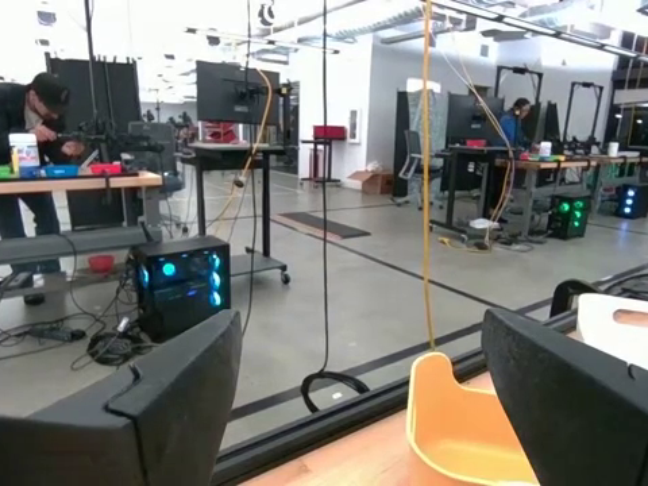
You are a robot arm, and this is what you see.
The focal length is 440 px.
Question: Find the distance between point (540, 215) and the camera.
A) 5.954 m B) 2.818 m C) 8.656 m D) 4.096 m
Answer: D) 4.096 m

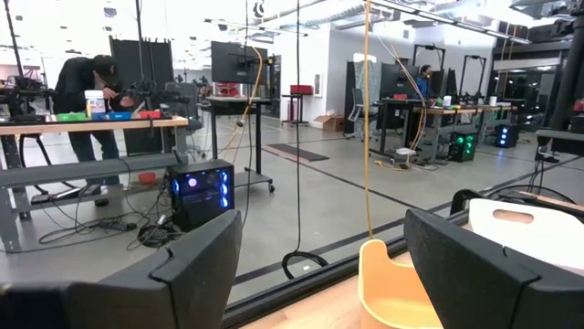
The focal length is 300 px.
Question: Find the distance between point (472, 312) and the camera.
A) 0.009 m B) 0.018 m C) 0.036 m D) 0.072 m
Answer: D) 0.072 m

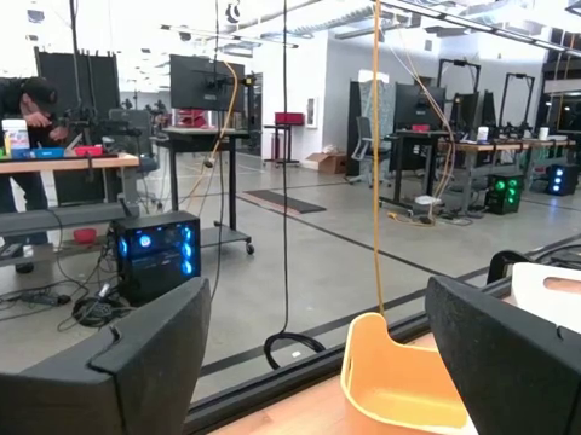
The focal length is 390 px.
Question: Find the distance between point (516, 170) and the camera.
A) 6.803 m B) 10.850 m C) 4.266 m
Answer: C) 4.266 m

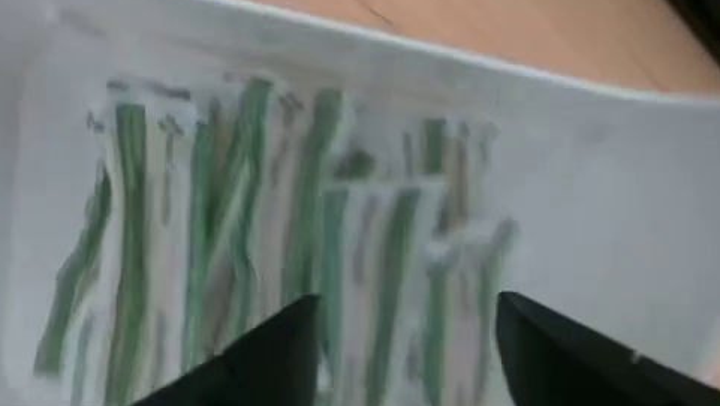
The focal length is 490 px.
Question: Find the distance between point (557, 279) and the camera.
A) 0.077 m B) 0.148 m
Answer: B) 0.148 m

